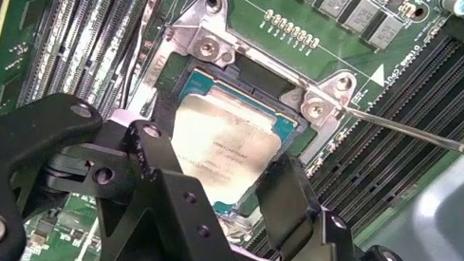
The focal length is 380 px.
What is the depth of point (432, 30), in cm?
13.0
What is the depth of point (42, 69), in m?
0.140
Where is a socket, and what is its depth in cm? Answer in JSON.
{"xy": [207, 30], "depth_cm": 13.0}
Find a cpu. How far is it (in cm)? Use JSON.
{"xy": [226, 135], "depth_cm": 14.5}
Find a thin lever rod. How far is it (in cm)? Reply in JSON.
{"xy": [420, 135], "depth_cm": 10.6}
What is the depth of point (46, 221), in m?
0.185
